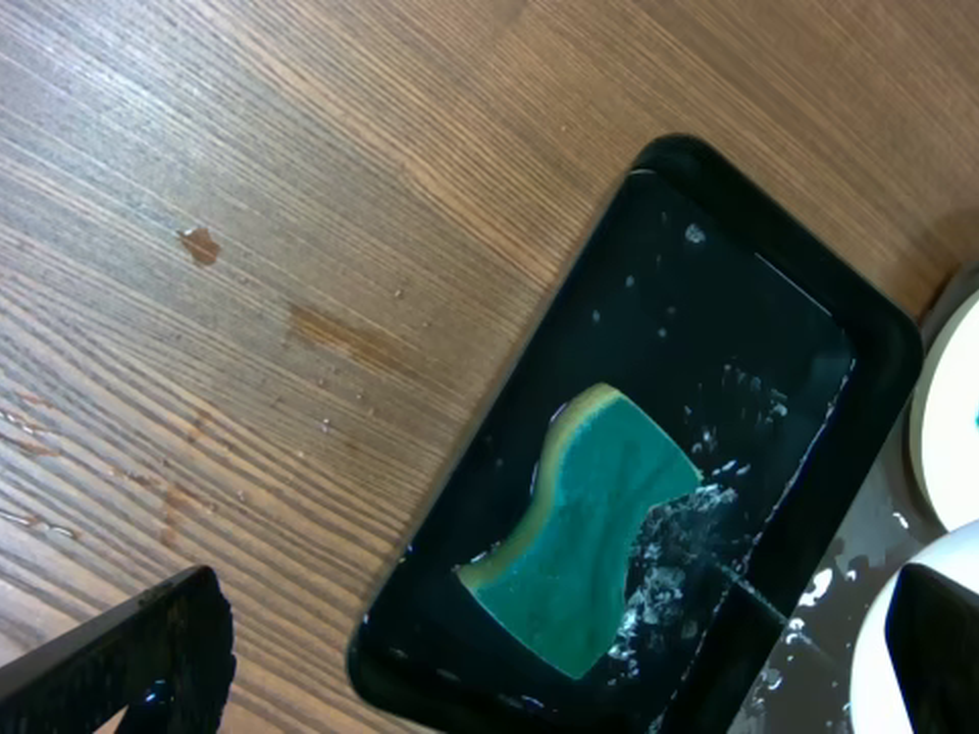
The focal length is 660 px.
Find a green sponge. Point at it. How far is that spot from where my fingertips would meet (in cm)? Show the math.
Where the fingertips would meet: at (554, 602), depth ≈ 9.5 cm
Green sponge: at (614, 469), depth ≈ 32.1 cm
Ahead = object depth − fingertip depth = 32.1 − 9.5 = 22.6 cm
Right of the fingertips ≈ 2.7 cm
Down from the fingertips ≈ 1.5 cm
Total distance = √(ahead² + right² + down²) = √(22.6² + 2.7² + 1.5²) = 22.8 cm
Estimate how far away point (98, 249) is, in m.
0.249
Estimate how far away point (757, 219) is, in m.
0.335
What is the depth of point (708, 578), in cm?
34.8
